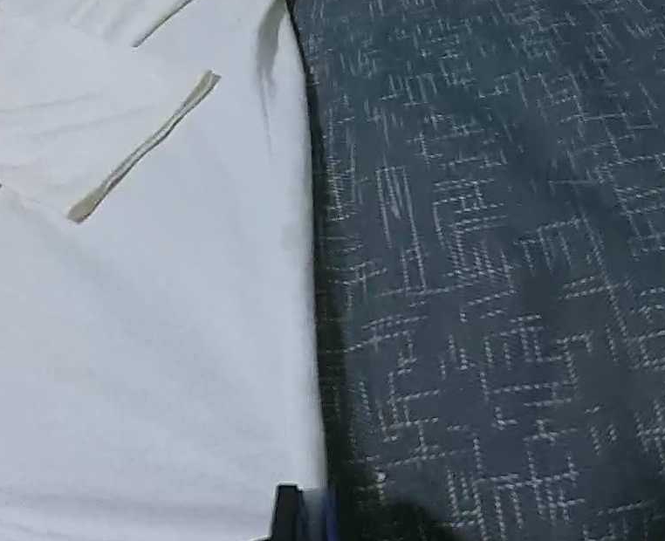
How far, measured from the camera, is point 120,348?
0.673ft

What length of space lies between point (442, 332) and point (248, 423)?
0.067 m

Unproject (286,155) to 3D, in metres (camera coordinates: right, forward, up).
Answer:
(-0.017, 0.206, 0.045)

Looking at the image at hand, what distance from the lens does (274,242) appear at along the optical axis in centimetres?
19.0

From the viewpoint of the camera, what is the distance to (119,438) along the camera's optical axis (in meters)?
0.183

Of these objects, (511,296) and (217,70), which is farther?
(217,70)

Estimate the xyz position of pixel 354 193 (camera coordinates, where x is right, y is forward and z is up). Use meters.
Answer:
(0.008, 0.190, 0.028)

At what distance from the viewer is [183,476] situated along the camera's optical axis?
164 mm

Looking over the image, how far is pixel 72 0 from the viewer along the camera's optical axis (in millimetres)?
402

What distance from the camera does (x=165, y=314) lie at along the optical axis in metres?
0.204

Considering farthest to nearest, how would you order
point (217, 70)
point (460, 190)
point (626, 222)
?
1. point (217, 70)
2. point (460, 190)
3. point (626, 222)

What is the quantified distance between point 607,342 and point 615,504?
4.3 centimetres

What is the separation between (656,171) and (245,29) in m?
0.219

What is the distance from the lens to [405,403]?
0.147m

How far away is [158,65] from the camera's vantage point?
0.976 ft

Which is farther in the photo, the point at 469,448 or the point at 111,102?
the point at 111,102

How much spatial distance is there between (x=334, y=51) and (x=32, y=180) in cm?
20.0

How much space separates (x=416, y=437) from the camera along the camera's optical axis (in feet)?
0.464

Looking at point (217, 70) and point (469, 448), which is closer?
point (469, 448)

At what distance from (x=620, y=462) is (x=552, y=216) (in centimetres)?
7.5

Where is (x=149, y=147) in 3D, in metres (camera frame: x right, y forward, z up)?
(-0.092, 0.262, 0.066)

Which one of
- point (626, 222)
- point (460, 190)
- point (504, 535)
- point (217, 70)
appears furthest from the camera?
point (217, 70)

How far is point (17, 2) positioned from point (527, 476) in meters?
0.649
